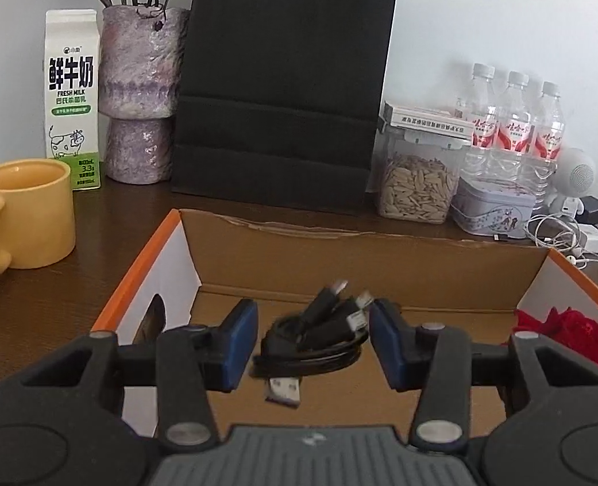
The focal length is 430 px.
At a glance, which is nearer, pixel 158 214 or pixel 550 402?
pixel 550 402

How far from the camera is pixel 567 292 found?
0.299m

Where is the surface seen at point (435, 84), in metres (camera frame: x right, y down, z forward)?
(0.201, -0.232, 0.579)

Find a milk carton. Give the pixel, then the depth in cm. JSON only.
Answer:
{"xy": [71, 101], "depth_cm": 44.7}

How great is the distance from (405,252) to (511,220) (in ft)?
0.933

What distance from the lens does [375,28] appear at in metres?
0.451

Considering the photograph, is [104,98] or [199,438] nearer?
[199,438]

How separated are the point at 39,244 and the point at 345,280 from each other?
0.264 m

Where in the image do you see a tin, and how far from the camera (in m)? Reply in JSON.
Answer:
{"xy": [496, 210], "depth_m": 0.522}

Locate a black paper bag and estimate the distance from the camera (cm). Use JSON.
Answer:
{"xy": [284, 89], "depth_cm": 49.1}

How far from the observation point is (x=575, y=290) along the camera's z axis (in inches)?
11.40

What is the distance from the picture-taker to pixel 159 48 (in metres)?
0.470

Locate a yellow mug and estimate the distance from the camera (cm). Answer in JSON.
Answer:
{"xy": [25, 216], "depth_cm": 30.6}

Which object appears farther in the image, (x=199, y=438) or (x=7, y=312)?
(x=7, y=312)

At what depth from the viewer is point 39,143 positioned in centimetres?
62.8

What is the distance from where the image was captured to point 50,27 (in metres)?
0.405

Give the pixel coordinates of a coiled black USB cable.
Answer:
(312, 336)

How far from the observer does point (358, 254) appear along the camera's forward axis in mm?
332

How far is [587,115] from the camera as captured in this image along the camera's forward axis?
0.581 m

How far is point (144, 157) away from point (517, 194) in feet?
1.654

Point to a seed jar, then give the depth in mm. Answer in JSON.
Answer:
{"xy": [416, 181], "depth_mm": 525}

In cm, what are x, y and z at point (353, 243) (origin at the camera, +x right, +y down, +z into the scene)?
(4.2, 0.1, 32.8)

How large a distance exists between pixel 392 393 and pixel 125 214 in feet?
1.147
